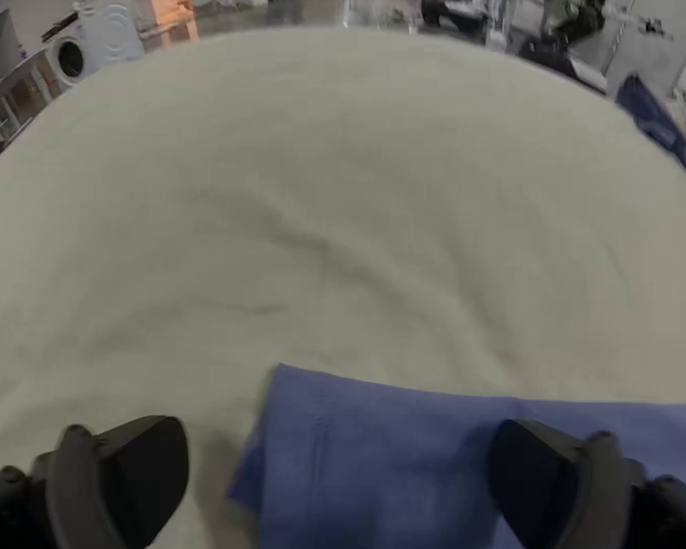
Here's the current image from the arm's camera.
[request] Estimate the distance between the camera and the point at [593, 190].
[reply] The point at [593, 190] appears at a camera distance of 17.6 centimeters.
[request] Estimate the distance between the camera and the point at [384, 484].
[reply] The point at [384, 484] appears at a camera distance of 7.3 centimeters.
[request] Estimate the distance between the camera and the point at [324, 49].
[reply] The point at [324, 49] appears at a camera distance of 33.6 centimeters.
